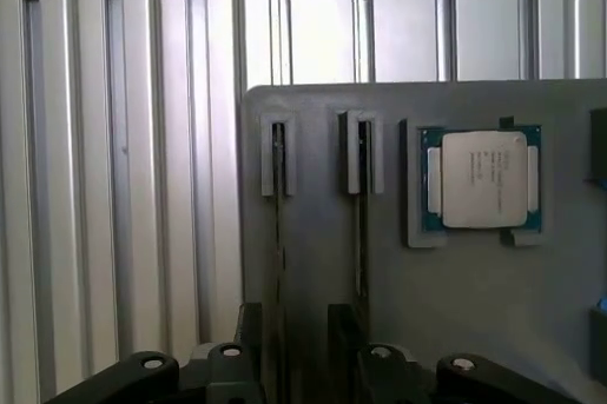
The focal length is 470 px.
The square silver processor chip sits 0.201 m from the camera.
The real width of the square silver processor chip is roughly 0.037 m.
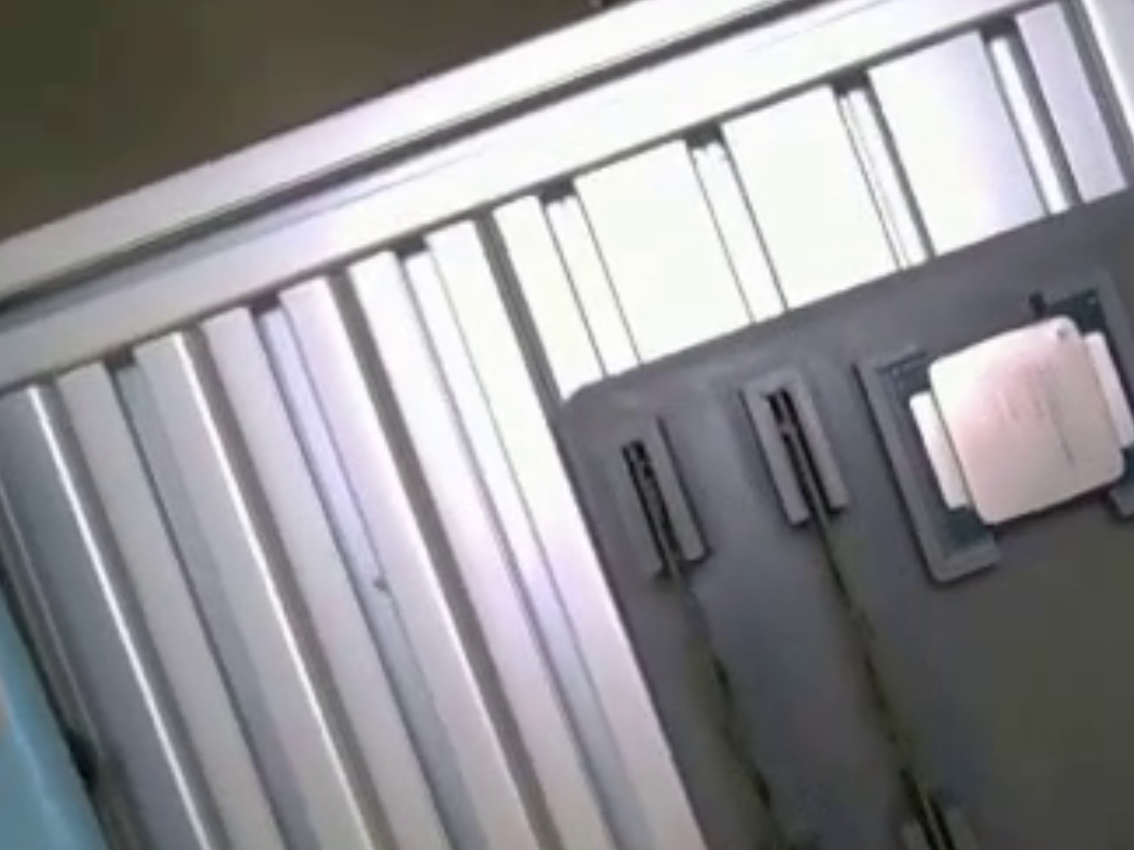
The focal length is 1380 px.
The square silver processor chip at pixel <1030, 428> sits 0.328 m from the camera.
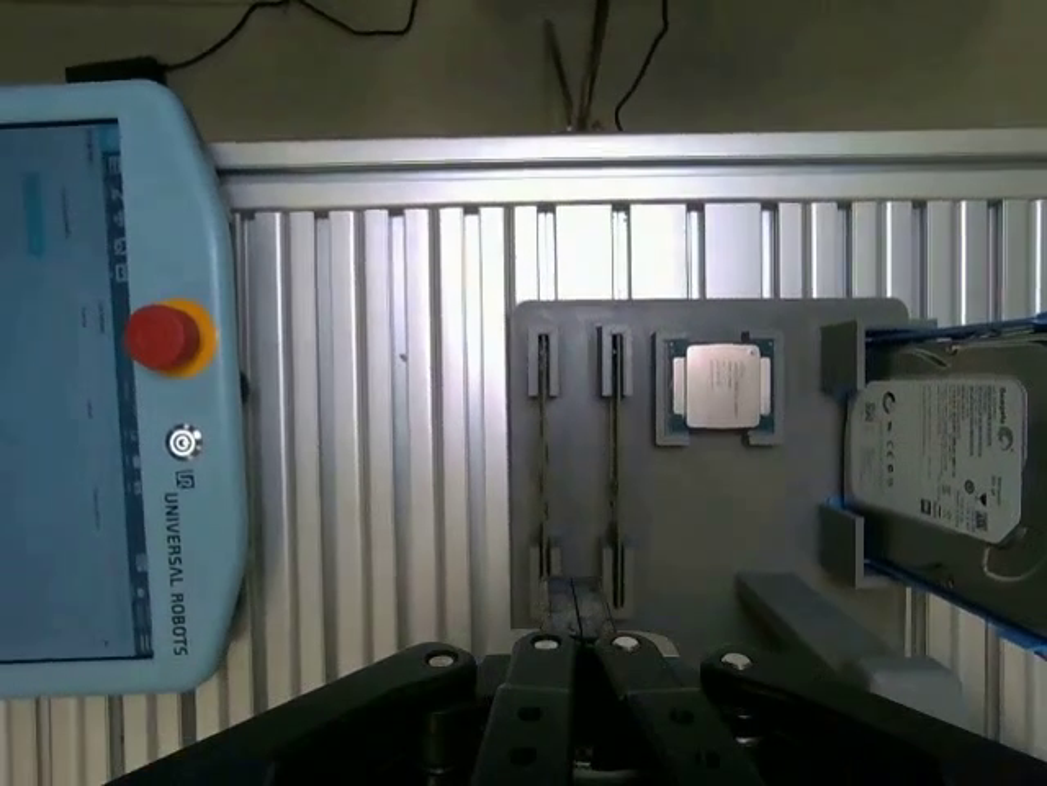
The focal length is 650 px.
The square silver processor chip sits 0.323 m from the camera.
